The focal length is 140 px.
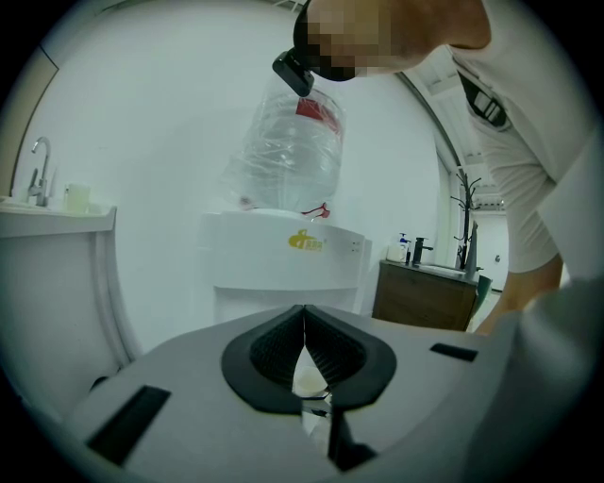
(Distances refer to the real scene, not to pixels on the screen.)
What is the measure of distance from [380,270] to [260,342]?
2.744 feet

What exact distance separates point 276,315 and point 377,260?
2.523 feet

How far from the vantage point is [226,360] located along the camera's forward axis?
0.04m

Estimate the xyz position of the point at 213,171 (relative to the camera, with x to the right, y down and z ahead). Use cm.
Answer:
(-25.9, -20.2, 35.3)

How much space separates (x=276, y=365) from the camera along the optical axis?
2.76 inches

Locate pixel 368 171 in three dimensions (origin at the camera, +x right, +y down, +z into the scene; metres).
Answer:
(0.320, -0.337, 0.619)

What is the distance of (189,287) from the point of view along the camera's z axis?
1.175 ft

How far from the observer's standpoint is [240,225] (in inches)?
6.86

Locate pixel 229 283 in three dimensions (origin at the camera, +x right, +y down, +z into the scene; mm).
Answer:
(-99, 59, 177)

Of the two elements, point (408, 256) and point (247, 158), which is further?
point (408, 256)

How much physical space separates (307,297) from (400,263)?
69.0 cm

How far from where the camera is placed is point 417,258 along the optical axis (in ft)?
2.69

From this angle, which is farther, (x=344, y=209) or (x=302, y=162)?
(x=344, y=209)

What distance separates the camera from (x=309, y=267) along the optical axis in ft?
0.72

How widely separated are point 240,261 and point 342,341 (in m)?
0.16

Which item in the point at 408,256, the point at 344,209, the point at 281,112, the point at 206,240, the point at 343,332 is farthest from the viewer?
the point at 408,256

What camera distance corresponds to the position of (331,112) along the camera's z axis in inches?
9.81

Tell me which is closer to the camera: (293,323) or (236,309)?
(293,323)

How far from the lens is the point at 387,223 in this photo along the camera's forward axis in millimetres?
728

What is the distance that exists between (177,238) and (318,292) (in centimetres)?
41.8

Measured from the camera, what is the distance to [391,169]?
0.70m

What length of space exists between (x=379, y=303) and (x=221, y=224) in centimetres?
88.3

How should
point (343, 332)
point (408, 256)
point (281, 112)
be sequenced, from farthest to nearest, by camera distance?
1. point (408, 256)
2. point (281, 112)
3. point (343, 332)
